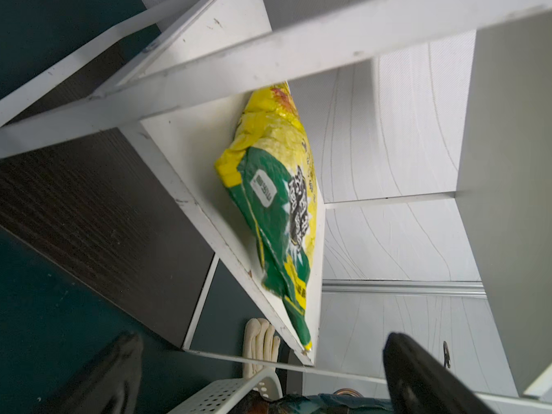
1. Is the camera closer to the point at (x=7, y=40) than to the point at (x=371, y=37)? Reply YES or NO.
NO
2. Which sits in front relative to the camera, the point at (x=0, y=403) or the point at (x=397, y=296)?
the point at (x=0, y=403)
3. Under 60 centimeters from the camera, the point at (x=196, y=307)? Reply YES or NO.
YES
